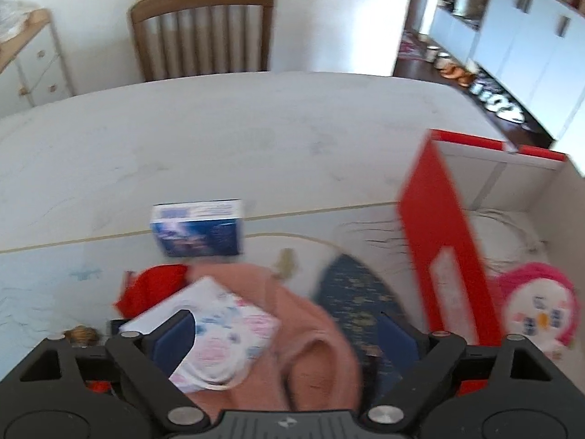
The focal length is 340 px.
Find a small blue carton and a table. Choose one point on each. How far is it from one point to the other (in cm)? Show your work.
Small blue carton: pixel (199, 229), depth ~ 27.5 cm
Table: pixel (199, 135), depth ~ 41.3 cm
Offset across the image ~ 12.7 cm
Depth offset = 41.3 - 27.5 = 13.8 cm
Distance = sqrt(offset across the image**2 + depth offset**2) = sqrt(12.7**2 + 13.8**2) = 18.8 cm
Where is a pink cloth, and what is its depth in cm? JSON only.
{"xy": [304, 331], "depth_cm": 24.1}
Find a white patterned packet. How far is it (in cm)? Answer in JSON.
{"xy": [217, 336], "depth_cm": 23.4}
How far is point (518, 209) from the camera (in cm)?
36.7
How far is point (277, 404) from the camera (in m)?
0.21
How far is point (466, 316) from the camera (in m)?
0.21
